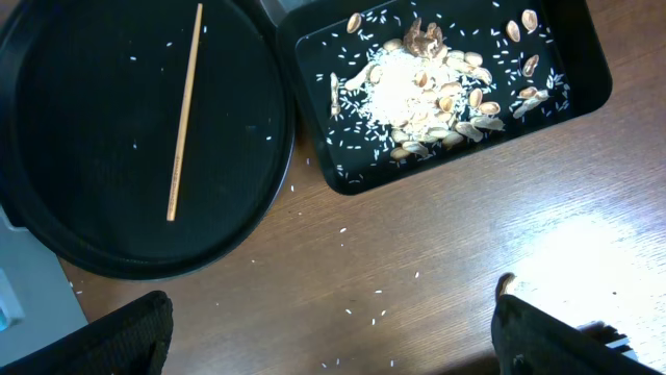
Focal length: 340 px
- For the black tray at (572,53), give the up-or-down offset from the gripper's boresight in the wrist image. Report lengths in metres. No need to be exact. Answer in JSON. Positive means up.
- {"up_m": 0.05}
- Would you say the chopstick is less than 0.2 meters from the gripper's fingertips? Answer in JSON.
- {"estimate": false}
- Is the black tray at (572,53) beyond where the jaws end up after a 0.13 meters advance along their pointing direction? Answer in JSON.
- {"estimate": true}
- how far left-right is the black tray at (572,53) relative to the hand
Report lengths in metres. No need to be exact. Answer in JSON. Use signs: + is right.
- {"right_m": 0.23}
